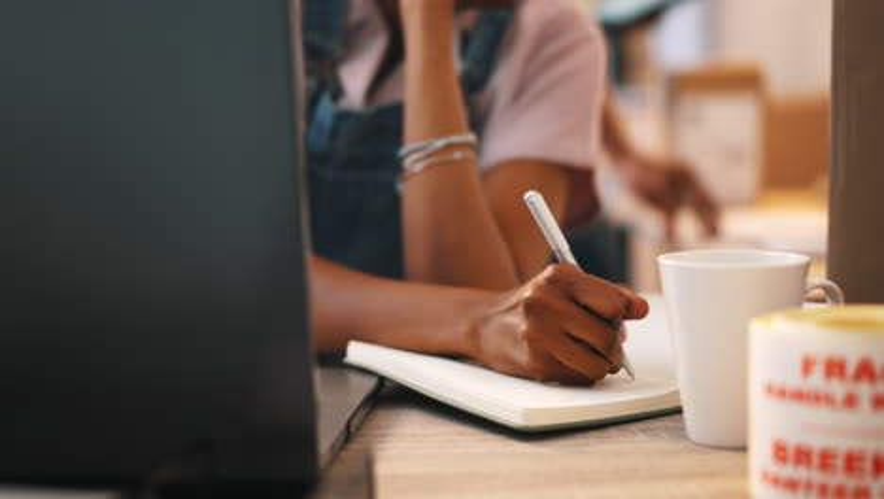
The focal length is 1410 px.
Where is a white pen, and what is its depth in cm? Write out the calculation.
Position in the image: (558, 242)
Edge pixels: (527, 191), (633, 378)
Span in the image = √((633 − 527)² + (378 − 191)²) = 215 px
Actual span ≈ 13.1 cm
Distance from the camera = focal length × actual span ÷ span in the image = 1410 × 13.1 ÷ 215 = 85.9 cm
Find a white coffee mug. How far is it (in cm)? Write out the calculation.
Position in the image: (724, 327)
Edge pixels: (694, 441), (747, 250)
Span in the image = √((747 − 694)² + (441 − 250)²) = 198 px
Actual span ≈ 10.6 cm
Distance from the camera = focal length × actual span ÷ span in the image = 1410 × 10.6 ÷ 198 = 75.5 cm
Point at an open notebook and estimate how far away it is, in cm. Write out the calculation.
Position in the image: (531, 394)
Edge pixels: (346, 360), (675, 382)
Span in the image = √((675 − 346)² + (382 − 360)²) = 330 px
Actual span ≈ 19.6 cm
Distance from the camera = focal length × actual span ÷ span in the image = 1410 × 19.6 ÷ 330 = 83.7 cm
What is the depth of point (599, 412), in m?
0.806
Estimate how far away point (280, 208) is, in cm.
67.4
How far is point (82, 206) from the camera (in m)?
0.684
